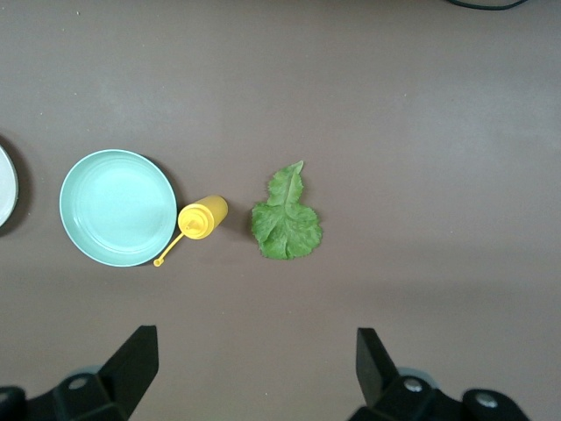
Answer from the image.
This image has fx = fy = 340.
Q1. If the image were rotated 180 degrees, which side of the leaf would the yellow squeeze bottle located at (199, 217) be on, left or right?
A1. right

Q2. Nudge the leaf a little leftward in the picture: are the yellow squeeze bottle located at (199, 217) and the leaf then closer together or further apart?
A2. closer together

